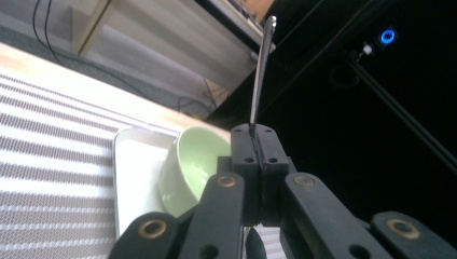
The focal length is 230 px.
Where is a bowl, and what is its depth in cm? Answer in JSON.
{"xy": [188, 186], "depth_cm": 19.8}
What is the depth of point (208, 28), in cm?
145.9
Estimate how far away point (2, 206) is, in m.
0.16
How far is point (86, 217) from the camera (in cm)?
19.1
